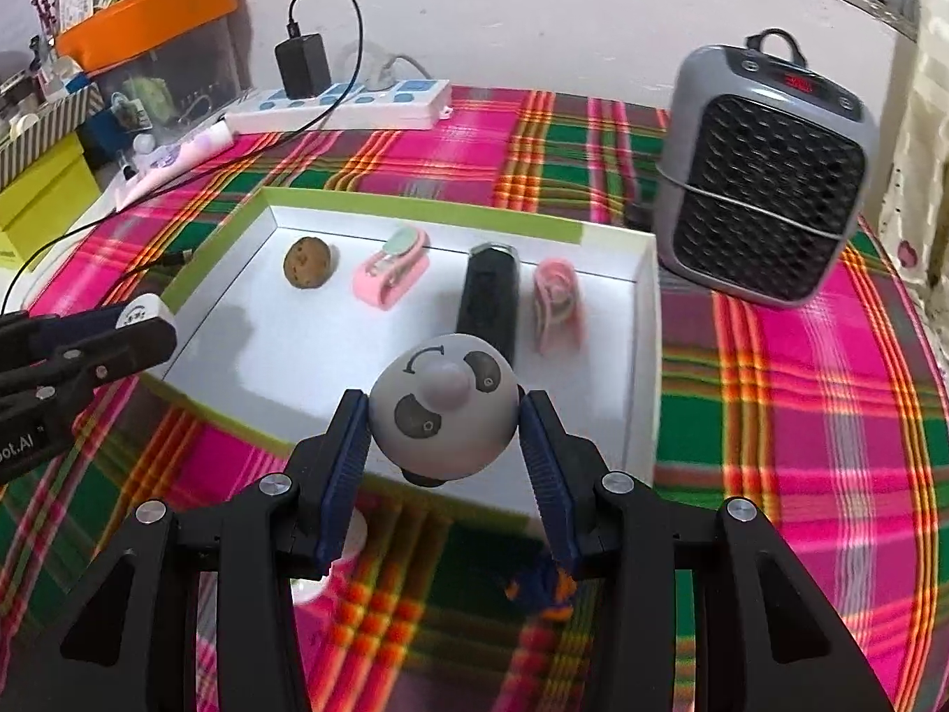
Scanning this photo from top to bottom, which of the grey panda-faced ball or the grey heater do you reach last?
the grey panda-faced ball
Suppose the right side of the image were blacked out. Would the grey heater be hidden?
yes
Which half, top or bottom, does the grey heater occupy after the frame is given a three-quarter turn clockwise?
top
